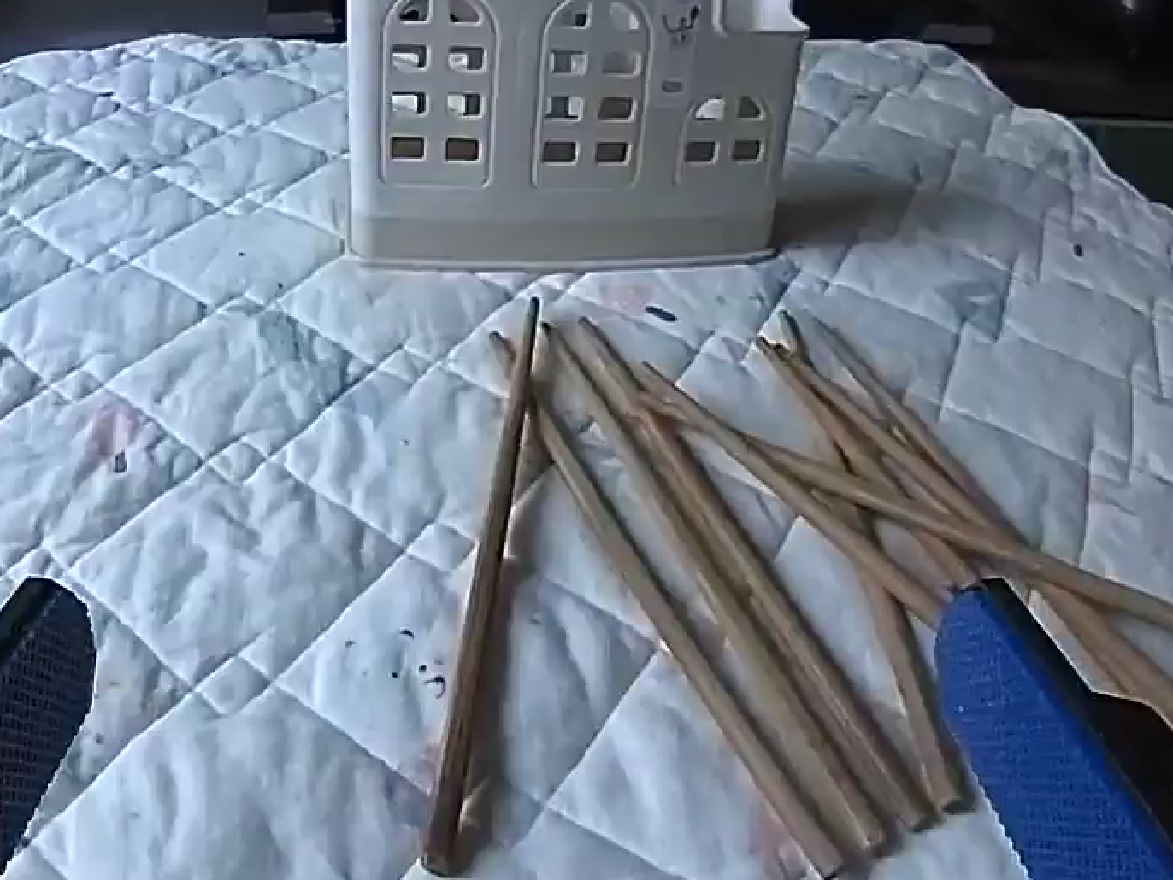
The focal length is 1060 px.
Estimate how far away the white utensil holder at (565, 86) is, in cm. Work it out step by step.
Actual size ≈ 18.3 cm
Edges: (351, 88), (794, 88)
Apparent size = 794 − 351 = 443 px
Distance = focal length × actual size ÷ apparent size = 1060 × 18.3 ÷ 443 = 43.8 cm
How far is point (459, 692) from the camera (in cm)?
24.6
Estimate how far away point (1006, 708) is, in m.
0.093
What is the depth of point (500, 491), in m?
0.311
